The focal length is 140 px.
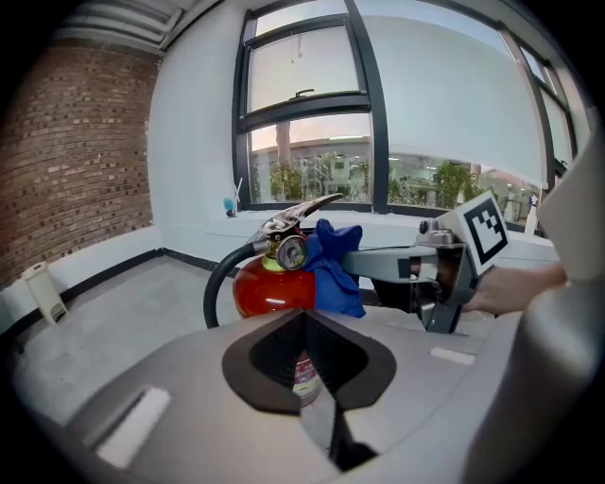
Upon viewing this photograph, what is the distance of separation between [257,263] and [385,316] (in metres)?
0.645

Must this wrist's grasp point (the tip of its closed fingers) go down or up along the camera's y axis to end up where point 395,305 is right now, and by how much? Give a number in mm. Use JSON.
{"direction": "down", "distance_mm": 41}

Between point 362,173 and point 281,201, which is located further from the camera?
point 281,201

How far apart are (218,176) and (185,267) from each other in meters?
0.794

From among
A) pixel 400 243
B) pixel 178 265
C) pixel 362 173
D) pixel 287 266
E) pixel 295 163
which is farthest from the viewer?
pixel 178 265

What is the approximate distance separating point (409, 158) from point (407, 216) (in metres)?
0.340

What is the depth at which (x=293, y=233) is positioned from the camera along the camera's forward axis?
0.148 metres

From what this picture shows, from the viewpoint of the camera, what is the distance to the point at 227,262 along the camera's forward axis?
12.9 centimetres

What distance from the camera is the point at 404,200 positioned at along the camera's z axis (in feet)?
2.336

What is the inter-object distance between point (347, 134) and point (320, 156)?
0.212 m

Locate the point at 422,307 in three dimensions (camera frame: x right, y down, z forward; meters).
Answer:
(0.134, 0.076, 0.122)

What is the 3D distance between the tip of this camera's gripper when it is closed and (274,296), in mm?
39

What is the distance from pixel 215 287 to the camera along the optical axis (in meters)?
0.123

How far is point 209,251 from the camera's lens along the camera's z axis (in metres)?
0.881

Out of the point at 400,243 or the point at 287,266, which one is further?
the point at 400,243

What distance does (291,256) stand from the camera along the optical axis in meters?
0.140

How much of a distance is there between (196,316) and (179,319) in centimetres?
9.3

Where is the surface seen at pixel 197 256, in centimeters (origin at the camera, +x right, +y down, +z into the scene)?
(-80.5, 13.3, 96.0)

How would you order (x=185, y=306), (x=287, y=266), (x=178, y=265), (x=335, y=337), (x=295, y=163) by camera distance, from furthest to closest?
(x=178, y=265), (x=295, y=163), (x=185, y=306), (x=287, y=266), (x=335, y=337)

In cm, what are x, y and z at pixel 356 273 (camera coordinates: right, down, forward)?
(6.2, 3.8, 15.2)

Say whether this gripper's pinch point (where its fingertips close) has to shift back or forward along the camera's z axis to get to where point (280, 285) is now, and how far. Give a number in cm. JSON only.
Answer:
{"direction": "forward", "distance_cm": 2.5}

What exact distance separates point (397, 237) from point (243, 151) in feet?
3.652

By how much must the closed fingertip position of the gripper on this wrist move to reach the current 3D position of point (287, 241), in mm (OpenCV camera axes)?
(-21, -51, 28)

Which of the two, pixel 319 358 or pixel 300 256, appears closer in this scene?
pixel 319 358

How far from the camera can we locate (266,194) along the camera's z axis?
102.5cm

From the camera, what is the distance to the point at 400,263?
4.83 inches

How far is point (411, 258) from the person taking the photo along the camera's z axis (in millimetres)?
120
